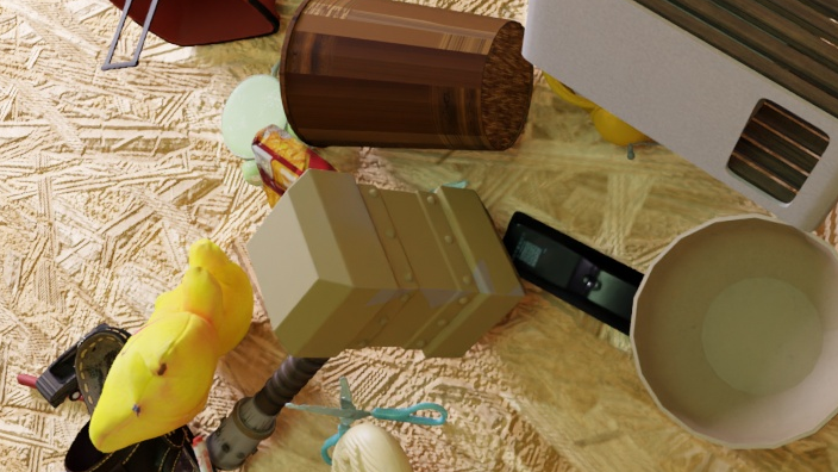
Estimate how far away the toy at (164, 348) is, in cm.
92.4
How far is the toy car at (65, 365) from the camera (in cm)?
106.1
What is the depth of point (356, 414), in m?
0.85
